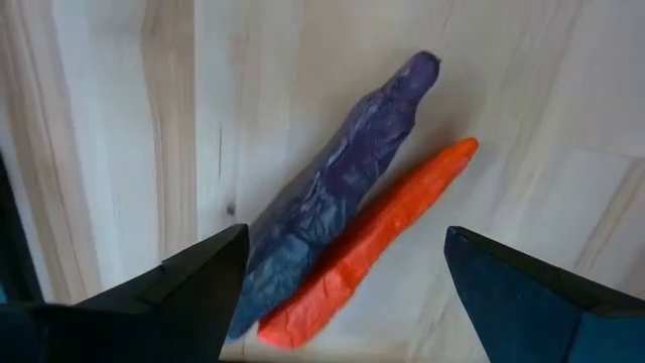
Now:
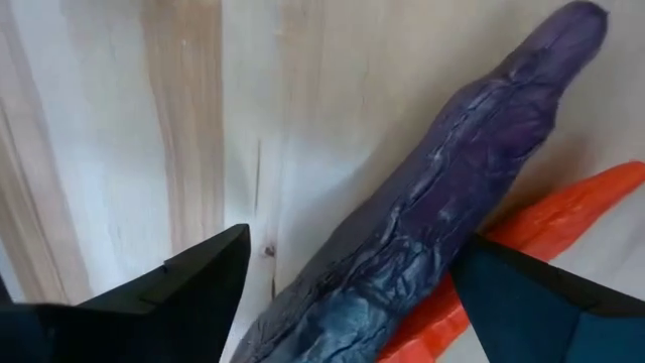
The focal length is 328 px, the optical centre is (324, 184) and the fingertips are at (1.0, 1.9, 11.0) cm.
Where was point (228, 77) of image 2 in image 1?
[198, 84]
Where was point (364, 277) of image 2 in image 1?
[293, 220]
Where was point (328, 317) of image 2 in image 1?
[268, 248]
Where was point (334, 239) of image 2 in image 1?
[275, 197]
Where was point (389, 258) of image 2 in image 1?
[311, 207]
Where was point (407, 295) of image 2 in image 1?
[323, 233]
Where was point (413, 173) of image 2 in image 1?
[329, 151]
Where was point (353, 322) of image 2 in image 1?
[285, 252]
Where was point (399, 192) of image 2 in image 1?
[321, 162]
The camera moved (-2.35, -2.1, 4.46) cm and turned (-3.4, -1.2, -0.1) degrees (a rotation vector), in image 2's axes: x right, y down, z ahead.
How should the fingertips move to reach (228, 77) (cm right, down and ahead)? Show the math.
Same point in image 1: (198, 84)
Lens distortion: small
With the camera's turn undone = (198, 84) rotated by (3.4, 1.2, 0.1) degrees = (204, 63)
Parallax in x = 204 - 228 = -24 px
Pixels from centre = 204 - 324 = -120 px
Depth = (focal length * move right - pixels from centre * move ahead) / parallax = (328 * (-2.35) - (-120) * 4.46) / (-24) = (-770.8 - (-535.2)) / (-24) = -235.6 / (-24) = 9.8 cm
Right of the camera = (x - centre x) * depth / focal length = (228 - 324) * 9.8 / 328 = -2.9 cm
Down from the camera = (y - centre y) * depth / focal length = (77 - 184) * 9.8 / 328 = -3.2 cm
Offset = (right, down, depth) - fingertips = (-2.9, -3.2, 9.8) - (1.0, 1.9, 11.0) = (-3.9, -5.1, -1.2) cm
Between the fingers? no
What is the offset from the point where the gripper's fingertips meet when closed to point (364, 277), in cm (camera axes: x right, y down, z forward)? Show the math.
Same point in image 1: (293, 220)
Lens distortion: small
With the camera's turn undone = (293, 220) rotated by (3.4, 1.2, 0.1) degrees = (300, 200)
Parallax in y = 200 - 277 = -77 px
Pixels from centre = 200 - 184 = 16 px
Depth = (focal length * move down - pixels from centre * move ahead) / parallax = (328 * (-2.1) - 16 * 4.46) / (-77) = (-688.8 - 71.36) / (-77) = -760.16 / (-77) = 9.9 cm
Right of the camera = (x - centre x) * depth / focal length = (364 - 324) * 9.9 / 328 = 1.2 cm
Down from the camera = (y - centre y) * depth / focal length = (277 - 184) * 9.9 / 328 = 2.8 cm
Offset = (right, down, depth) - fingertips = (1.2, 2.8, 9.9) - (1.0, 1.9, 11.0) = (0.2, 0.9, -1.1) cm
Between the fingers? yes
